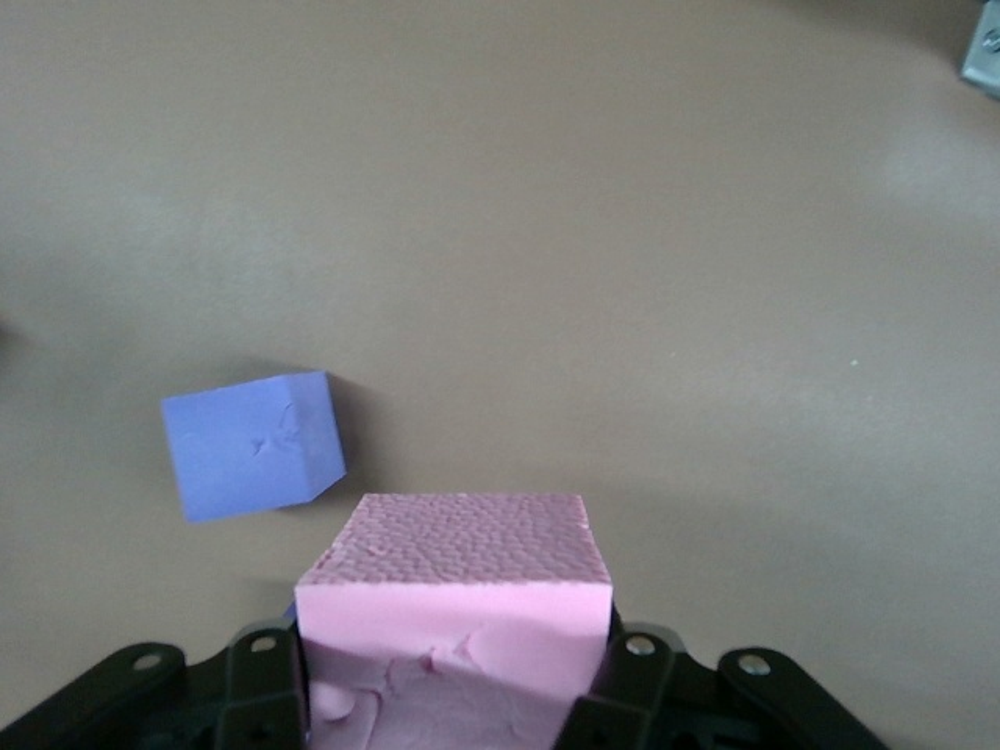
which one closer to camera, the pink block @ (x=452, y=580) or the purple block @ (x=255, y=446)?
The pink block is closer.
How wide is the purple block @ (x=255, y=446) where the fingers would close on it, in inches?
Around 3.2 inches across.
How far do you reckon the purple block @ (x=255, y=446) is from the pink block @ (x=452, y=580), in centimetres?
That's roughly 19.6 centimetres.
